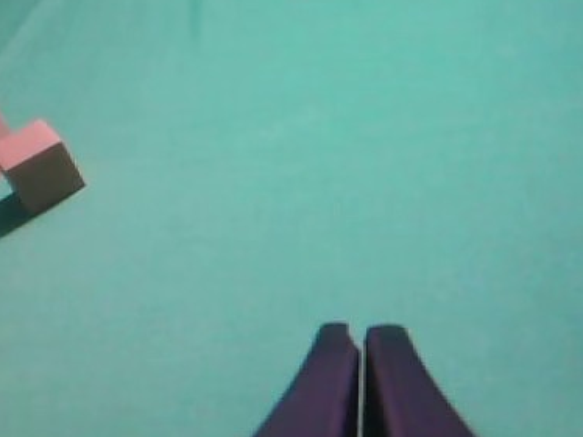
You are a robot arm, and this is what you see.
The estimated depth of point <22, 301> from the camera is 35.1 centimetres.
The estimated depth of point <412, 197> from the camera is 33.6 centimetres.
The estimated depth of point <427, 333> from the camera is 28.1 centimetres.
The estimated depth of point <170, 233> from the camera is 36.1 centimetres.
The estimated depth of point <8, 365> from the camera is 32.5 centimetres.
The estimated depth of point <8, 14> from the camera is 59.8 centimetres.
